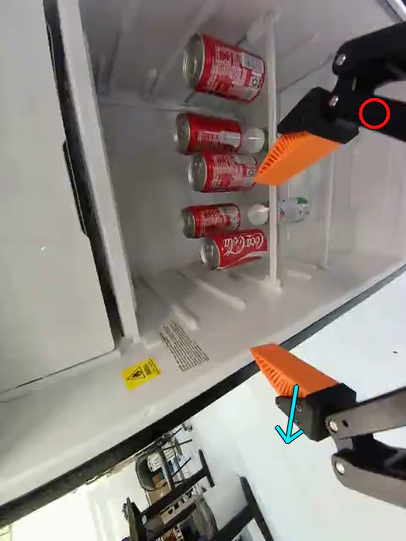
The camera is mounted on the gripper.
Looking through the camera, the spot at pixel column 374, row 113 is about 8.3 cm away.
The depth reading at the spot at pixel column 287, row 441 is 97.2 cm.
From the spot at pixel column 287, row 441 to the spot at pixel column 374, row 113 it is 133.1 cm.
